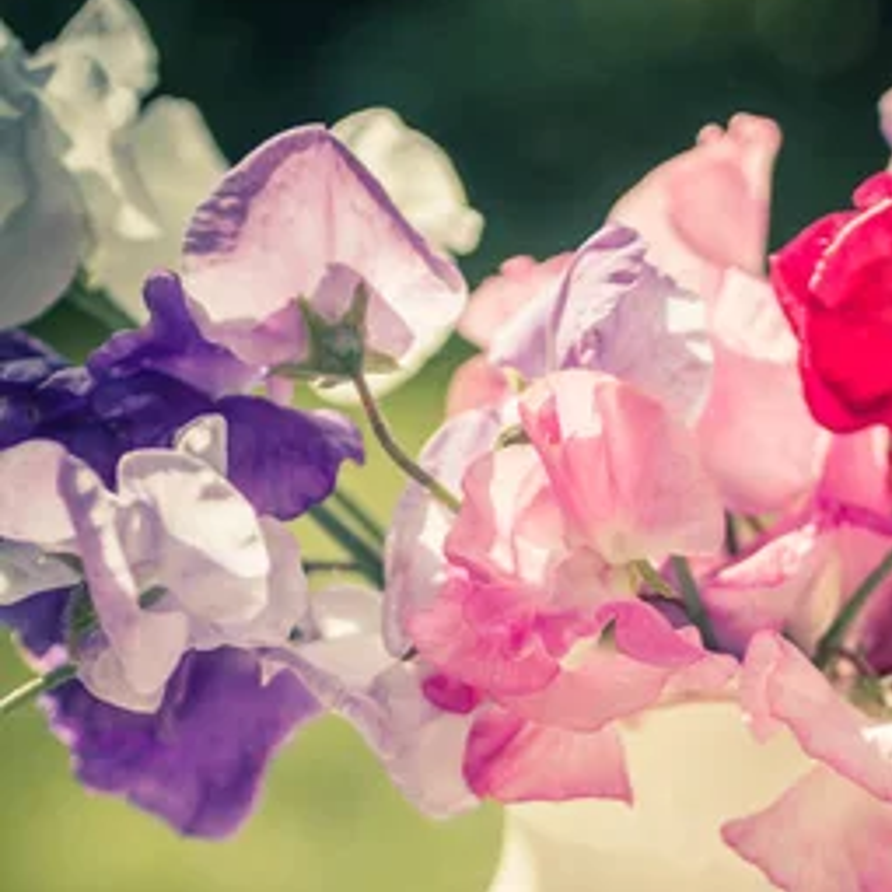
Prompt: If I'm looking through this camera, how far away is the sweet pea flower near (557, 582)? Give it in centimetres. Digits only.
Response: 54.2

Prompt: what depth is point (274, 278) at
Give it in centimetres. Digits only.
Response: 55.4

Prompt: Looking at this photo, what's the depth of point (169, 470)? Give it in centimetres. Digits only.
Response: 53.5

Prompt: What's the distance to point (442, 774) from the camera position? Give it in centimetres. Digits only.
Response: 57.2

